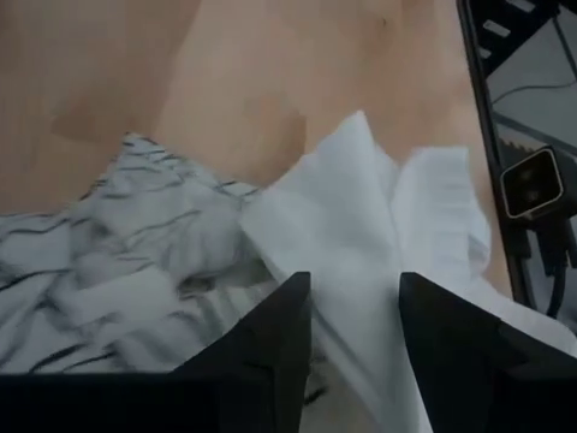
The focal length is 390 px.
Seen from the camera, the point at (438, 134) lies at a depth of 297 mm.
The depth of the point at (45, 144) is 187 mm.
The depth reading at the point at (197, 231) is 145 mm.
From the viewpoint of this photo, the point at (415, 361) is 89 mm away.
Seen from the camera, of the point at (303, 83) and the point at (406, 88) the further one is the point at (406, 88).
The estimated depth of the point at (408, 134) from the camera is 283 mm.
